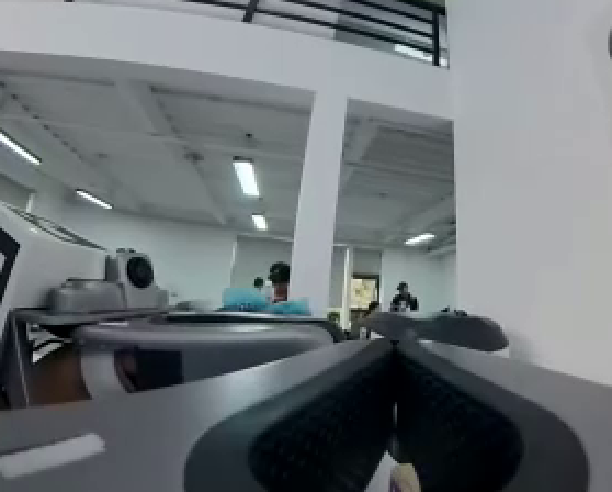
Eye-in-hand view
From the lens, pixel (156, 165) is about 14.0 feet away.
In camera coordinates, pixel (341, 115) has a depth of 6.4 feet.
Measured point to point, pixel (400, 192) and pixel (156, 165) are 10.4 feet apart.
